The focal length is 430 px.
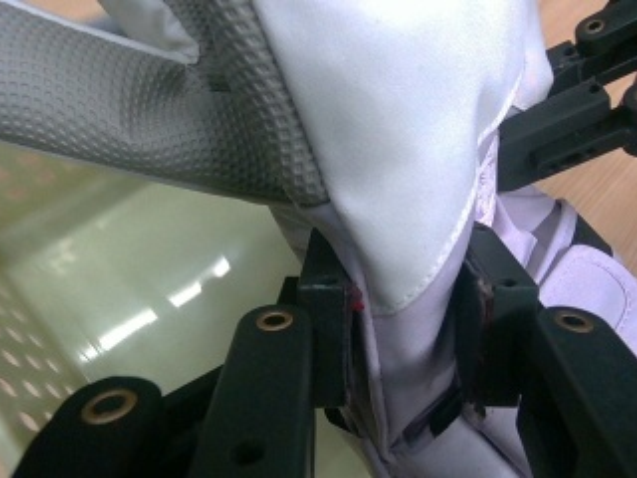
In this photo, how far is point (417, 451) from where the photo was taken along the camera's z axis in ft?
0.29

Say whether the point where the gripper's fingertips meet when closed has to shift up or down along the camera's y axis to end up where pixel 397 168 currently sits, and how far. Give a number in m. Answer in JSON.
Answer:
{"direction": "up", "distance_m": 0.018}

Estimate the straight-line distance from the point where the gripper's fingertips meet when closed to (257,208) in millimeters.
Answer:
165

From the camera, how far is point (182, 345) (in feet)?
0.75

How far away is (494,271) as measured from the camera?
0.249 ft

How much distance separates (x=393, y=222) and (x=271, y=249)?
0.610 ft

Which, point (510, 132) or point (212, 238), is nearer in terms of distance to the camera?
point (510, 132)

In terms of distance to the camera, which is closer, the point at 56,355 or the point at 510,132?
the point at 510,132

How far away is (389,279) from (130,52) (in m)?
0.07

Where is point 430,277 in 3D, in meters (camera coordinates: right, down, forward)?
(0.021, 0.007, 0.077)

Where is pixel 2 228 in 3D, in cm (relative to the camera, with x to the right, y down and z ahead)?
(-16.3, -0.6, 23.7)

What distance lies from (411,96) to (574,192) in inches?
11.06

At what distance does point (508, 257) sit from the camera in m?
0.08

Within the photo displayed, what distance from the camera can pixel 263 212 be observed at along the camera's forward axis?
0.865 feet

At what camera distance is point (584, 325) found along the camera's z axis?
2.63 inches

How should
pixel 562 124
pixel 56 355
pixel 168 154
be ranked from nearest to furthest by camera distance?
pixel 168 154
pixel 562 124
pixel 56 355

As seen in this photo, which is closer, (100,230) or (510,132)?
(510,132)

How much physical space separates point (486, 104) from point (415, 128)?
0.02 meters

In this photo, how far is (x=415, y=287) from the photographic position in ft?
0.25

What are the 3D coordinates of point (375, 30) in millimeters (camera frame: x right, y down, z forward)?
(9, -31, 64)

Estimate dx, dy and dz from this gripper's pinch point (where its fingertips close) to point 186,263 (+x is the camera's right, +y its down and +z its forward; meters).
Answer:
(-0.094, 0.007, 0.136)

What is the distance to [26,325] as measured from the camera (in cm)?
21.2

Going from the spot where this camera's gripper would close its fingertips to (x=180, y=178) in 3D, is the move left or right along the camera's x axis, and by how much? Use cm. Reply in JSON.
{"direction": "left", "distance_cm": 4.9}

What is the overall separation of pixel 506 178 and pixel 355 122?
7.3cm

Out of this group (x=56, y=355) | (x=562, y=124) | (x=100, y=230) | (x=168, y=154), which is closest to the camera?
(x=168, y=154)

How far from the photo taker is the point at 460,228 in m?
0.08
